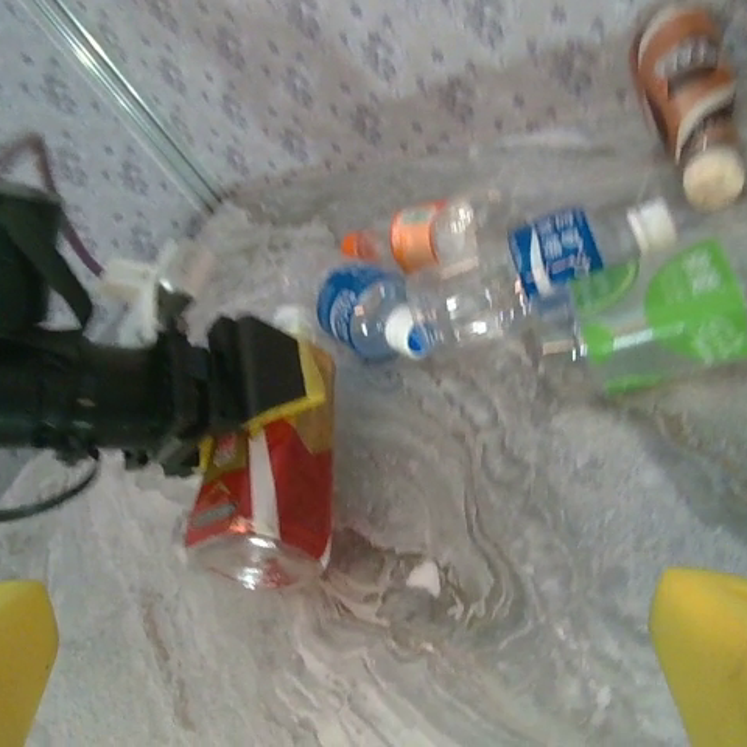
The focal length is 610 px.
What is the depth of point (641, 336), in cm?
29.7
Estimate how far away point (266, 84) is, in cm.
68.8
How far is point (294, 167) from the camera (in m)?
0.78
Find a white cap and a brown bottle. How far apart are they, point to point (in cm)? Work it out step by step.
White cap: at (715, 171), depth ≈ 36.7 cm
Brown bottle: at (683, 77), depth ≈ 39.9 cm
Difference in the image plane ≈ 7.4 cm
Depth difference = 39.9 - 36.7 = 3.2 cm
Distance = sqrt(difference in the image plane^2 + depth difference^2) = sqrt(7.4^2 + 3.2^2) = 8.1 cm
